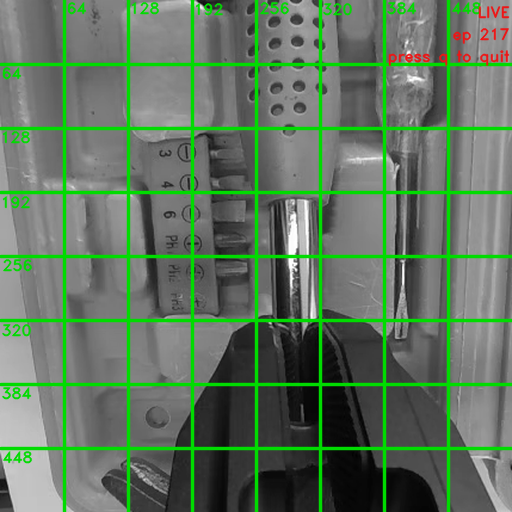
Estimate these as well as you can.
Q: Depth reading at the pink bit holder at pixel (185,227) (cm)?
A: 12.5 cm
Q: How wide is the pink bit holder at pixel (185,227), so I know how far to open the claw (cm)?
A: 1.7 cm
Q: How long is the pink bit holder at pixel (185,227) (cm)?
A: 4.7 cm
